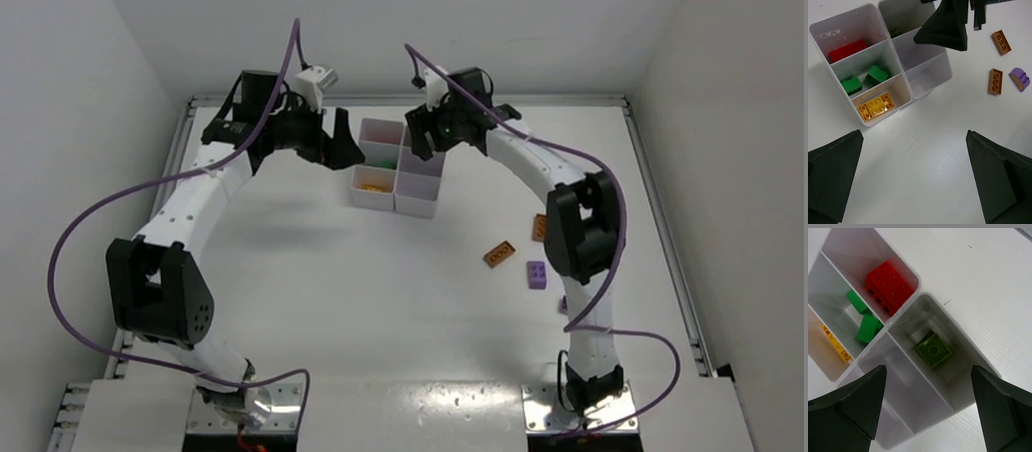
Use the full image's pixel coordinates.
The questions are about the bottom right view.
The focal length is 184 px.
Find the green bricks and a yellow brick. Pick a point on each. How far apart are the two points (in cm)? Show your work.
Green bricks: pixel (866, 324), depth ≈ 22.1 cm
Yellow brick: pixel (836, 347), depth ≈ 25.7 cm
Difference across the image ≈ 6.3 cm
Depth difference = 25.7 − 22.1 = 3.6 cm
Total distance = √(difference across the image² + depth difference²) = √(6.3² + 3.6²) = 7.3 cm
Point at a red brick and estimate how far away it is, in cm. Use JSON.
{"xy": [889, 284], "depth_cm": 22.7}
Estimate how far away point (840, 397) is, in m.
0.082
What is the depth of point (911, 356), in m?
0.174
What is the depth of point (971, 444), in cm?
26.9
